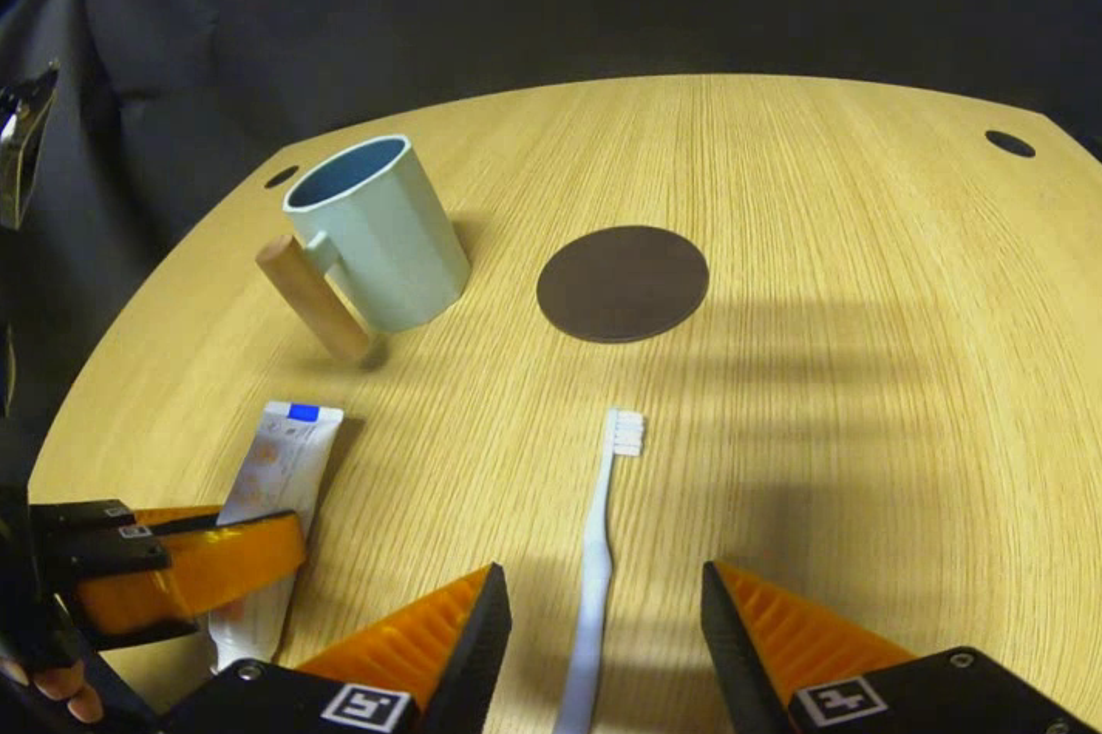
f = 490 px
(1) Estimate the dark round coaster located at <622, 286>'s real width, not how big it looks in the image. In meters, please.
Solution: I'd put it at 0.092 m.
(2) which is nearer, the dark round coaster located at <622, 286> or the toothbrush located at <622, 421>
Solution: That's the toothbrush.
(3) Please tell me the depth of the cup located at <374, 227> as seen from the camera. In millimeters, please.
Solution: About 219 mm.
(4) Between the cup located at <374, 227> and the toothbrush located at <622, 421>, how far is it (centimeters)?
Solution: approx 15.9 cm
